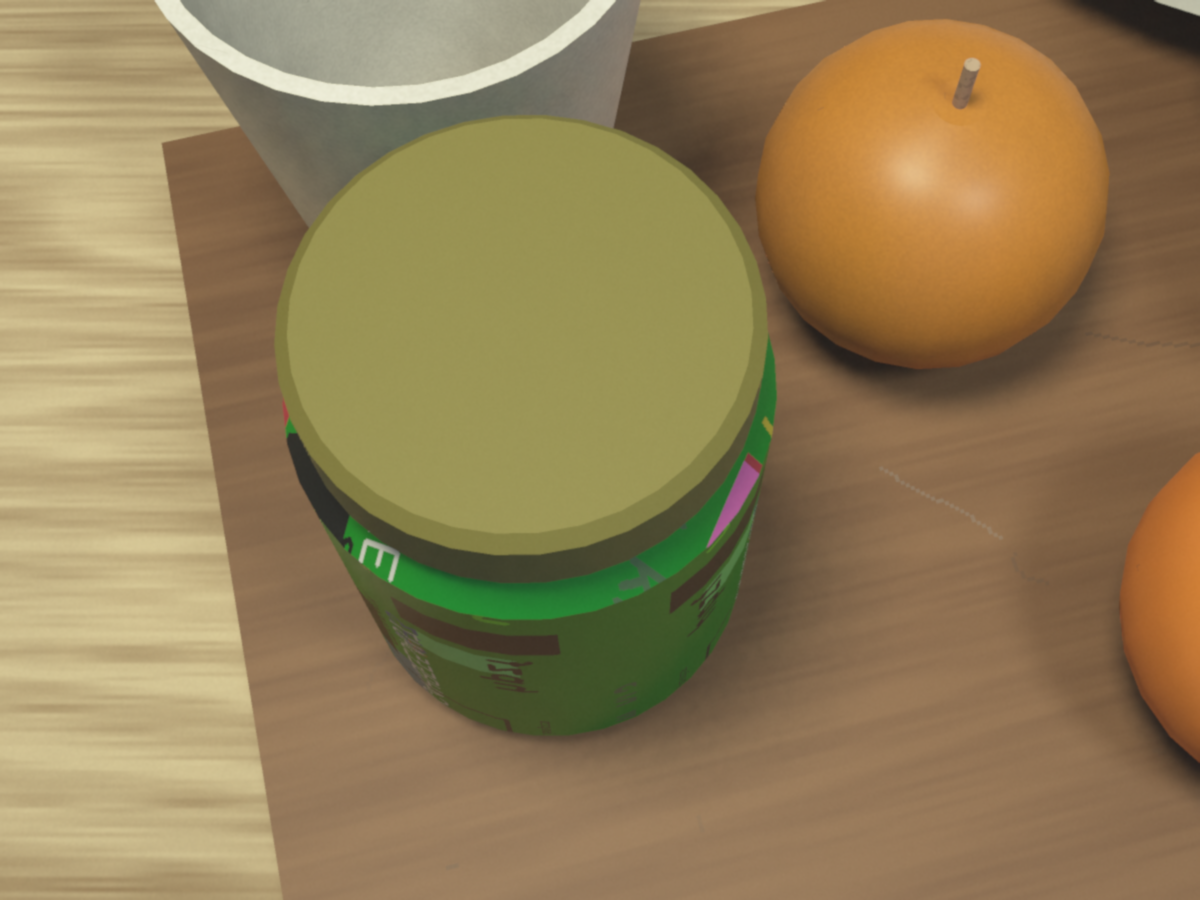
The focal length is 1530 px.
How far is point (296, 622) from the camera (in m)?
0.278
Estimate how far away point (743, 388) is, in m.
0.189
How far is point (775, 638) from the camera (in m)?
0.275
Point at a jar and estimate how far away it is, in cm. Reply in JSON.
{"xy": [532, 413], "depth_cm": 18.7}
